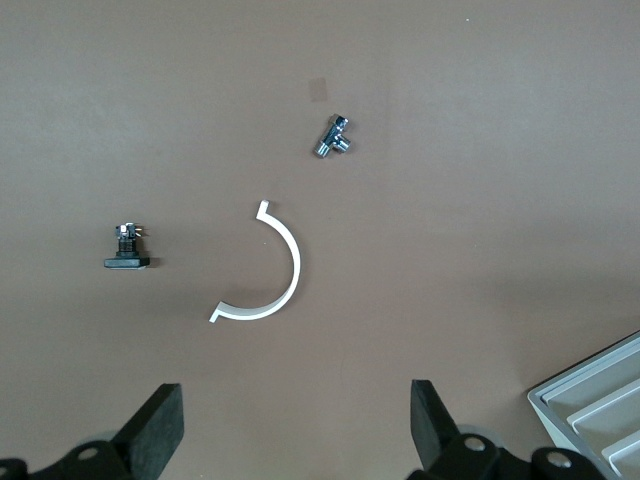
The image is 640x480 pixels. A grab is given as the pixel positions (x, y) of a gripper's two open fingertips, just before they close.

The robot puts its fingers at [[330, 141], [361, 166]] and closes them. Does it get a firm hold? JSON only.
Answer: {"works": false, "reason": "finger_hits_object"}

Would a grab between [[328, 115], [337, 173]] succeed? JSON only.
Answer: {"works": false, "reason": "slips"}

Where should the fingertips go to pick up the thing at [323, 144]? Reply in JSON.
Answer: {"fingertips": [[318, 127], [353, 153]]}

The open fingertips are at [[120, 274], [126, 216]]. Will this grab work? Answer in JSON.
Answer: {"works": true}

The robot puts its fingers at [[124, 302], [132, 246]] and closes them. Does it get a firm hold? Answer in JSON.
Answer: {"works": false, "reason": "finger_hits_object"}

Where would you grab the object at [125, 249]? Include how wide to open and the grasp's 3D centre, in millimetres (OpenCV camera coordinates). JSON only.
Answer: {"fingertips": [[115, 219], [144, 275]], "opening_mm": 89, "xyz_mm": [-280, 5, 558]}

